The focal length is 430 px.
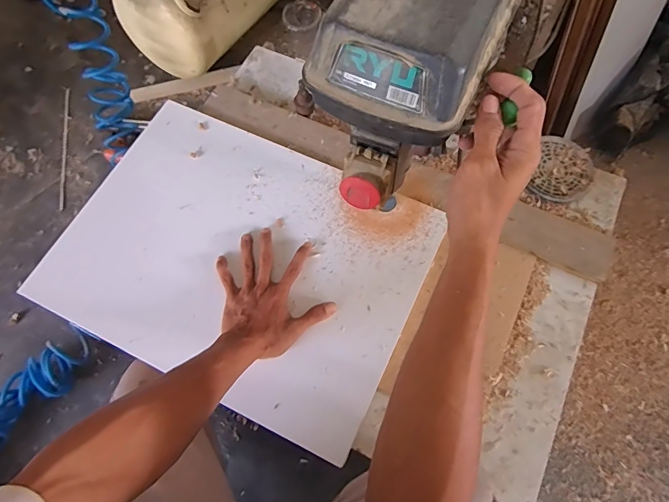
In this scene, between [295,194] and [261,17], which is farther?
[261,17]

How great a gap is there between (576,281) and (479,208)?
37.7 cm

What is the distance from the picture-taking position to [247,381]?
562mm

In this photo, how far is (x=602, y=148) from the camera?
3.046 feet

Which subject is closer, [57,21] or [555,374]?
[555,374]

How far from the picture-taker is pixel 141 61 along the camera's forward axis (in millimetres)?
1118

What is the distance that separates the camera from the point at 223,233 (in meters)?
0.664

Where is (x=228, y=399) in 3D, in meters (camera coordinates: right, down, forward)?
(-0.135, 0.189, 0.550)

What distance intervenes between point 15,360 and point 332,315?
689 millimetres

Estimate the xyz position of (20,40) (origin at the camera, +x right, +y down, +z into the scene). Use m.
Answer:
(-0.848, -0.570, 1.184)

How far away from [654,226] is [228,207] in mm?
861

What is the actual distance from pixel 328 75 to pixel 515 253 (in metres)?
0.421

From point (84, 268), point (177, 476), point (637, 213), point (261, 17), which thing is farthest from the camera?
point (261, 17)

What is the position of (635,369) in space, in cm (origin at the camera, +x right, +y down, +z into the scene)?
(55.9, 21.9, 78.1)

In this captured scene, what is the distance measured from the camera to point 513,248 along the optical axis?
2.106 ft

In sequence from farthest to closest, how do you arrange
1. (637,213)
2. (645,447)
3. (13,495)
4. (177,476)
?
1. (637,213)
2. (645,447)
3. (177,476)
4. (13,495)

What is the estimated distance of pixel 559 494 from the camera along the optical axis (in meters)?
0.717

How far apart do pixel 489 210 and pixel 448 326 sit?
102 mm

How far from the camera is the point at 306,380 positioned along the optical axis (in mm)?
575

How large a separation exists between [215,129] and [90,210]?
0.237 metres

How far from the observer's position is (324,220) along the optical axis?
0.663 m

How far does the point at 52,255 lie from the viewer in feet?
2.158

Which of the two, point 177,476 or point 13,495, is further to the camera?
point 177,476
